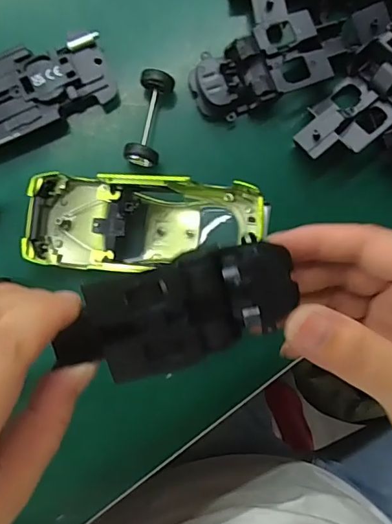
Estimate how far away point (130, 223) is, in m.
0.25
